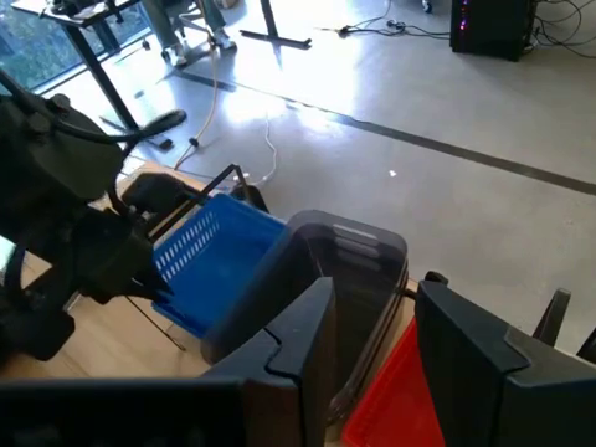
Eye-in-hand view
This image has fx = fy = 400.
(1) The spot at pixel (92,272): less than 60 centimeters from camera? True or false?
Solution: true
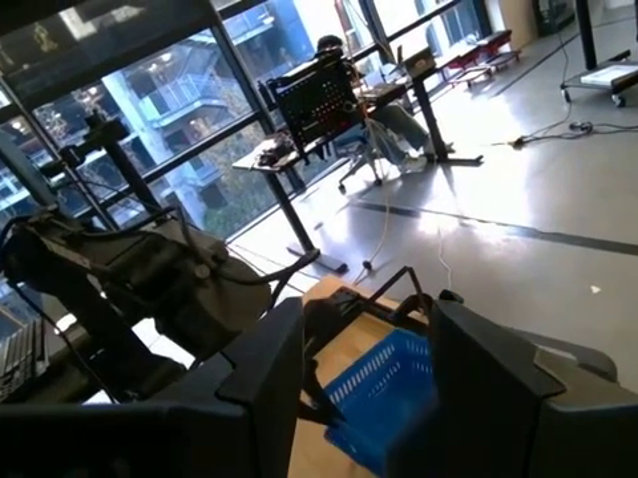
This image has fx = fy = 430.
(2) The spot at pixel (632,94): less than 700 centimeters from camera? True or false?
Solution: true
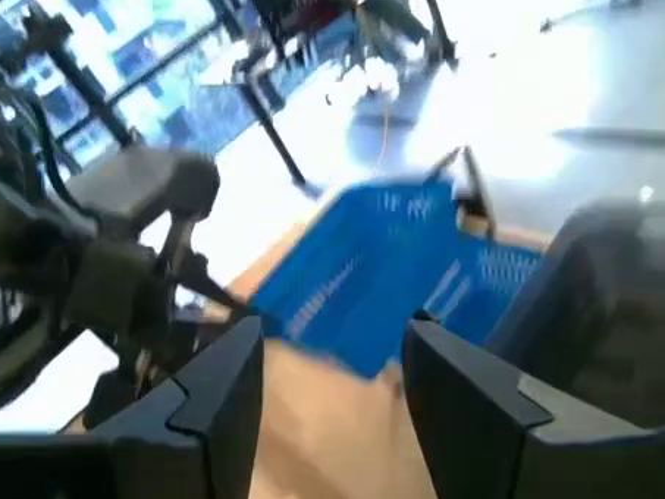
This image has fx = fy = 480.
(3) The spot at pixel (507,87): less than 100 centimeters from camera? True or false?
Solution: false
